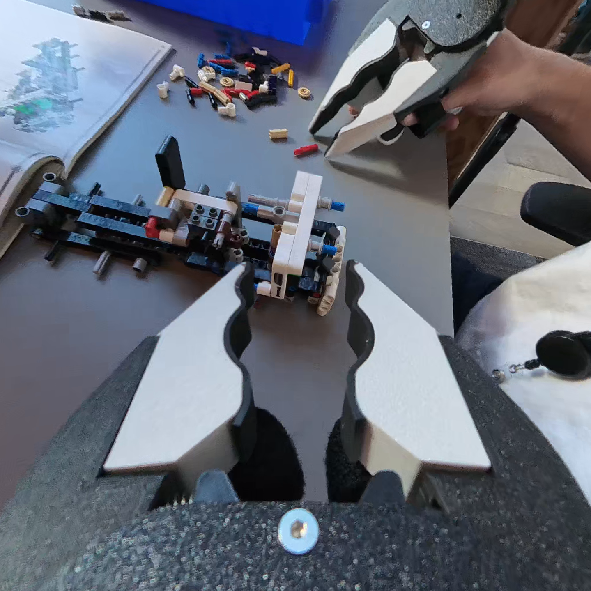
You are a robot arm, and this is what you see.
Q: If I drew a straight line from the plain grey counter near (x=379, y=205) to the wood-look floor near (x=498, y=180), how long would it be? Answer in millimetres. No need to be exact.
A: 1479
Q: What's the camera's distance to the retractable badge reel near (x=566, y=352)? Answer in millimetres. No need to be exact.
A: 206
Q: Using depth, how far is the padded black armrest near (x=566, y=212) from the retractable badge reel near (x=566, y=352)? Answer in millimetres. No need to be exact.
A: 256
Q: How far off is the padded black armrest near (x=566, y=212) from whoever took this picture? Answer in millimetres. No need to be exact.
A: 374
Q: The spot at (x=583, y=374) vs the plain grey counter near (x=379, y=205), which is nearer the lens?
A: spot at (x=583, y=374)
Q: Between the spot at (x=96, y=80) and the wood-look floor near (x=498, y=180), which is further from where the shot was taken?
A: wood-look floor near (x=498, y=180)
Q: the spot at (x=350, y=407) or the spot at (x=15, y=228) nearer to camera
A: spot at (x=350, y=407)
